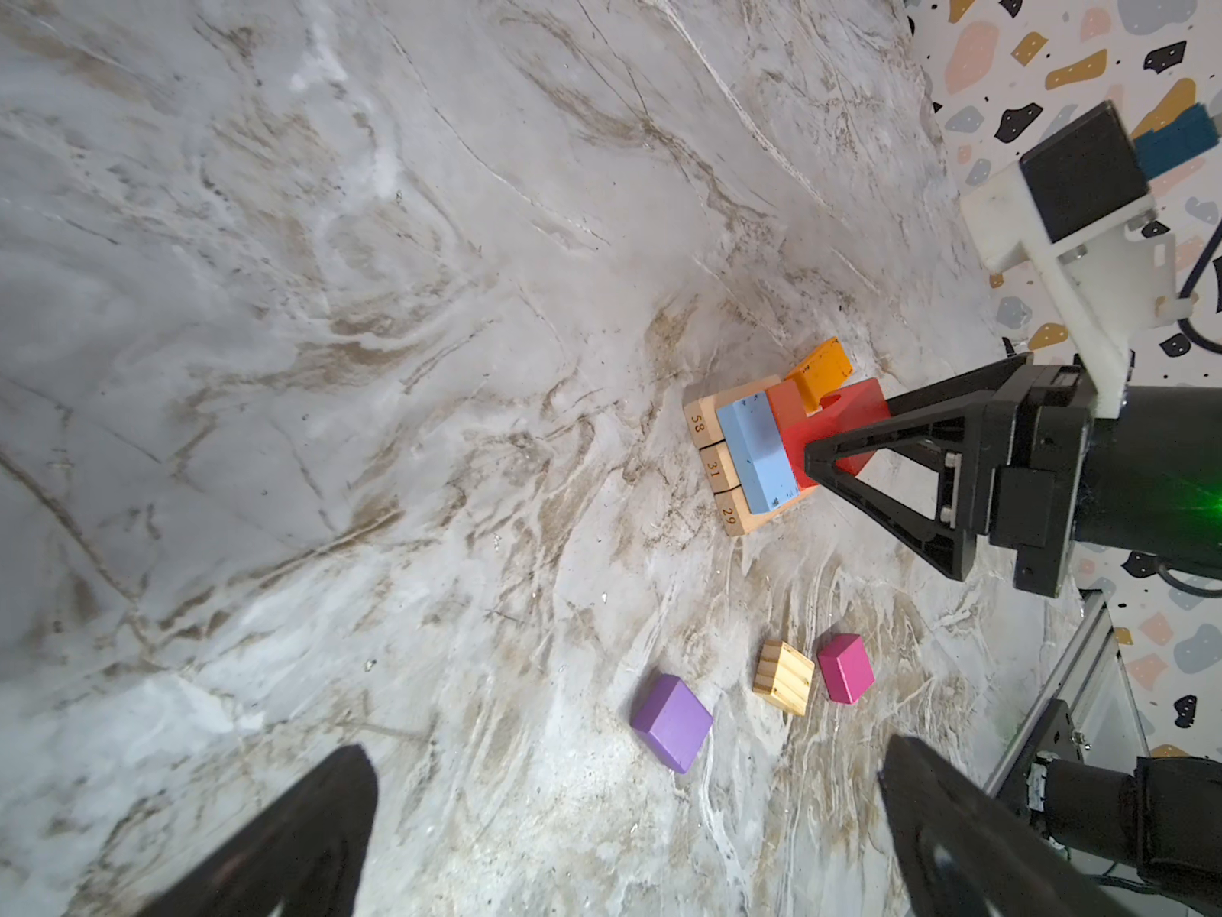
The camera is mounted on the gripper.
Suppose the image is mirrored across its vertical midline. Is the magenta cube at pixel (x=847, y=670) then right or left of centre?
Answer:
left
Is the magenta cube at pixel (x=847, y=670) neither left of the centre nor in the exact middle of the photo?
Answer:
yes
